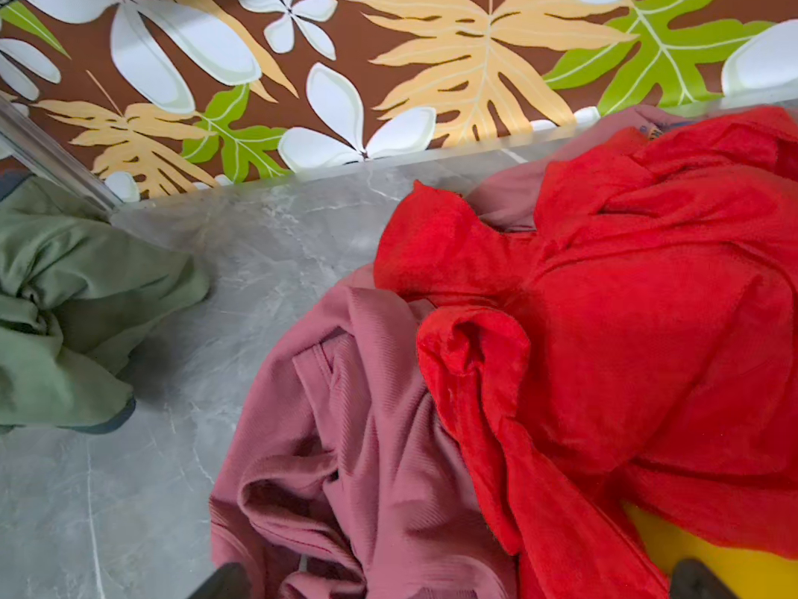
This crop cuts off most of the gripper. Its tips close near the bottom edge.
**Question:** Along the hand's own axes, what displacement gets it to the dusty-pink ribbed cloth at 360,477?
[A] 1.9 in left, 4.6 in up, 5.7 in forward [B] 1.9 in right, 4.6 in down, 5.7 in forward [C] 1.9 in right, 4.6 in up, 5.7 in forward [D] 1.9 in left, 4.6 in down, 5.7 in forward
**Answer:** D

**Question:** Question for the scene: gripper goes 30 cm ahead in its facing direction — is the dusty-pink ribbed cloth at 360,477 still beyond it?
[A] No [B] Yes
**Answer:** A

